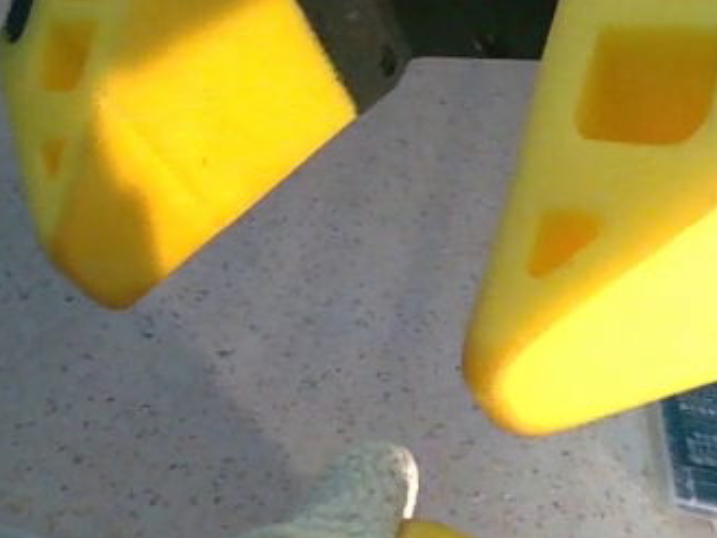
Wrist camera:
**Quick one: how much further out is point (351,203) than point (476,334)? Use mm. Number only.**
365

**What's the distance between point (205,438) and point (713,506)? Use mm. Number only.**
197

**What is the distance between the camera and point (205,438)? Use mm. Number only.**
316

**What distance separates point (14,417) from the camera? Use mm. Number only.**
306

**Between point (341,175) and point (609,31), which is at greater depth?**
point (341,175)

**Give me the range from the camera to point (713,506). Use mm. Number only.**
327

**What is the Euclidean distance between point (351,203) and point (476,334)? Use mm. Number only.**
367

